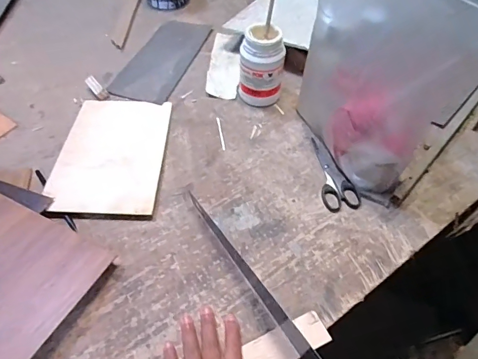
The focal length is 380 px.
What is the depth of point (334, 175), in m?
0.63
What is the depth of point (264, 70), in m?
0.66
